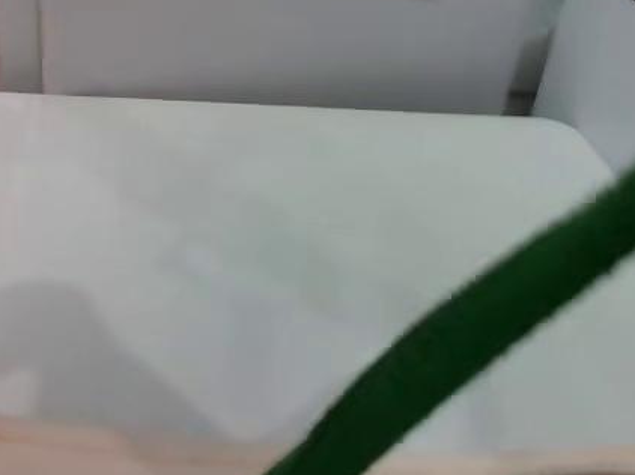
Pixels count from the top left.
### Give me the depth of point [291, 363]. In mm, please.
440

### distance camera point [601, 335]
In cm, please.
48.6

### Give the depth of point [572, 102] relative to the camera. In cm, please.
71.2

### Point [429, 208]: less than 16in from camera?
No.

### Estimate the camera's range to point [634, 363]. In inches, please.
18.5

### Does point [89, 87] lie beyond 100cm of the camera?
No.

